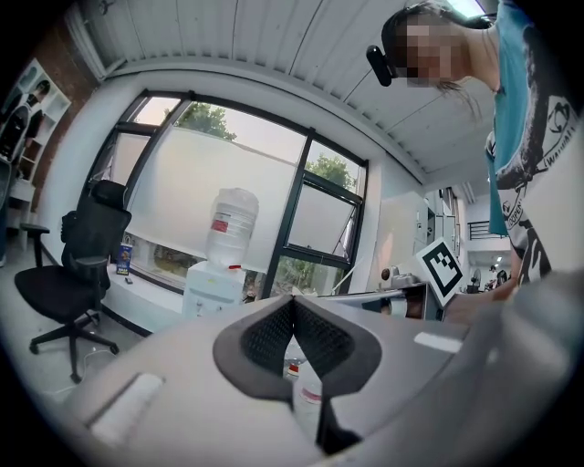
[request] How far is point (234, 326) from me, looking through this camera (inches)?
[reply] 2.4 inches
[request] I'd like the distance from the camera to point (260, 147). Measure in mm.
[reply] 1330 millimeters
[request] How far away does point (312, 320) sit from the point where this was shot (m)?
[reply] 0.082 meters
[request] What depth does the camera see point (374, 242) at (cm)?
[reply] 133.5 centimeters
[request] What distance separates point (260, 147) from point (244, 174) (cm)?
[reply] 37.5 centimeters
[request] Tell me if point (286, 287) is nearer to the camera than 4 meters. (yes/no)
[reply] yes
